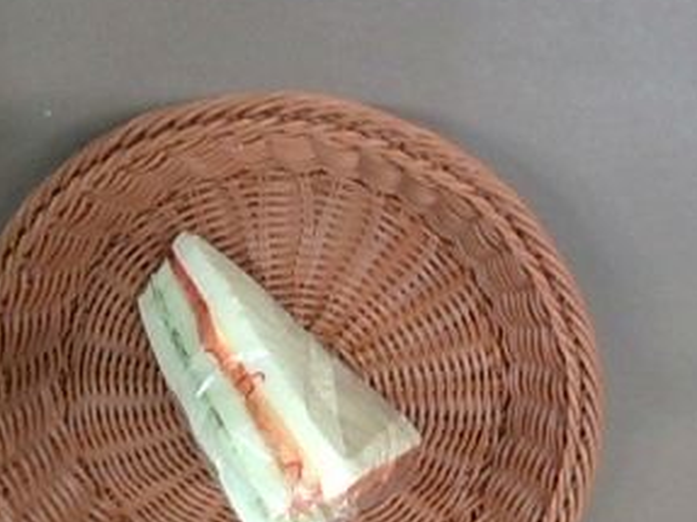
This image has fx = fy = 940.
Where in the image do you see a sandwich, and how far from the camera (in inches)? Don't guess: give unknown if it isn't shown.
(268, 396), 15in
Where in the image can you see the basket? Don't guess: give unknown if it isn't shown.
(59, 239)
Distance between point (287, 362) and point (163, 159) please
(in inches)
4in.
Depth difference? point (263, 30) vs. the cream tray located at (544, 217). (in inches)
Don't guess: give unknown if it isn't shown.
unknown
